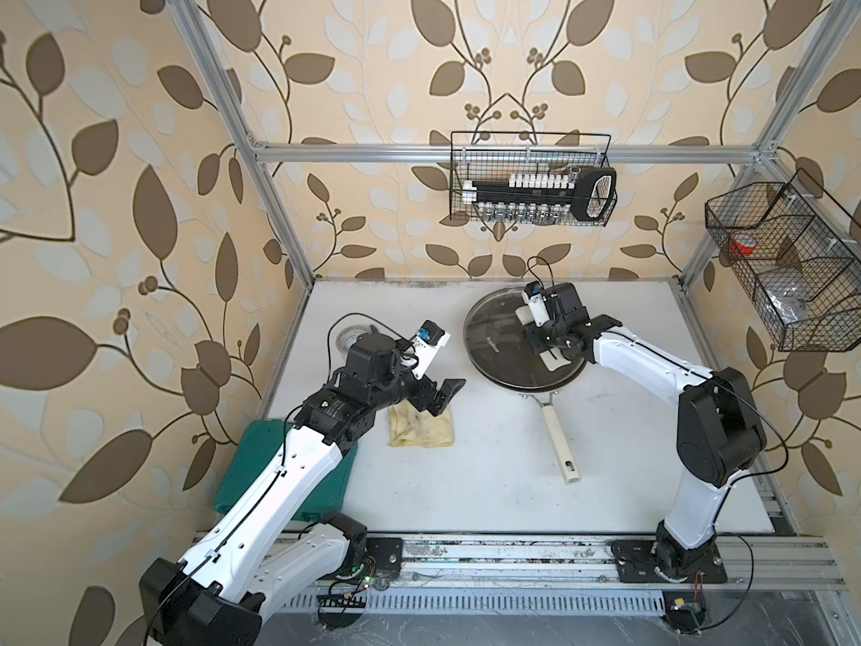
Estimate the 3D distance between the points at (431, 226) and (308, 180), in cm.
33.3
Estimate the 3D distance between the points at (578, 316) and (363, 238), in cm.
69.1
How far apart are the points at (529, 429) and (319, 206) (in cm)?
79.3
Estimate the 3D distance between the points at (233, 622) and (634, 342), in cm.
59.5
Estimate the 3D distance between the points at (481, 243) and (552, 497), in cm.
69.3
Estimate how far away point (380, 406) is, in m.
0.593
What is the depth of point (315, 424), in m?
0.513
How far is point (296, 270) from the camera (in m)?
1.210
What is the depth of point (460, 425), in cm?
93.7
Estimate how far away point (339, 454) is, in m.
0.502
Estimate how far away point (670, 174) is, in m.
0.991
